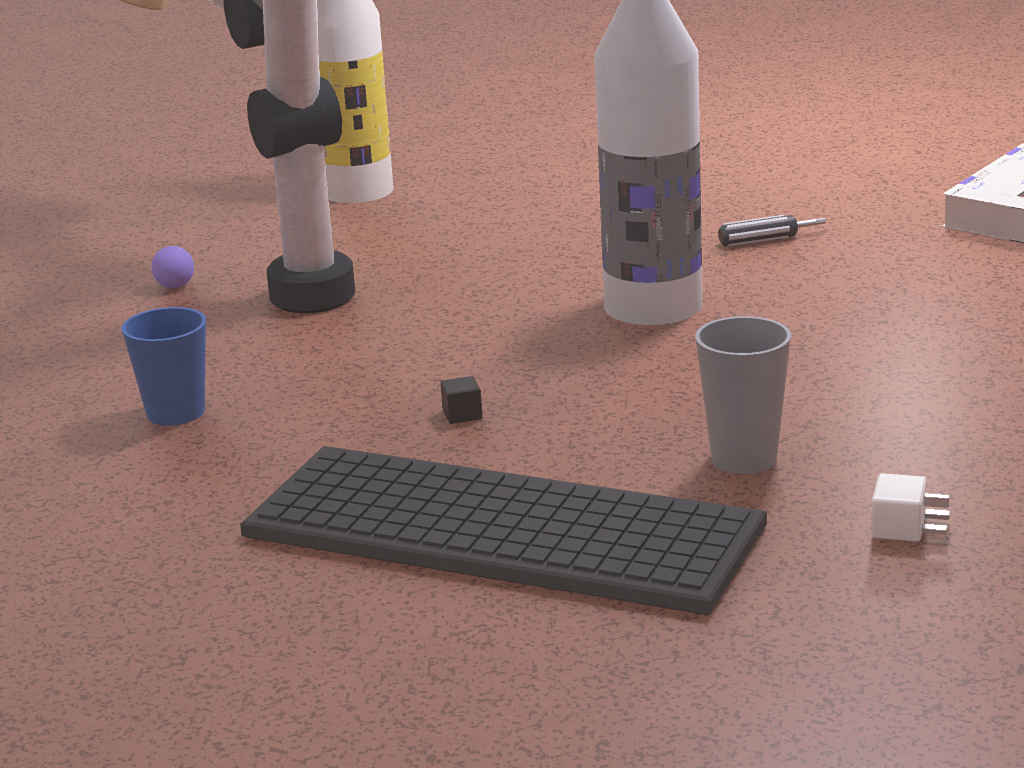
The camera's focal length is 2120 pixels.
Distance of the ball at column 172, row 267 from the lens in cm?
197 cm
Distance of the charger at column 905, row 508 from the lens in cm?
148 cm
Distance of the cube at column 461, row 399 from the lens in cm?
170 cm
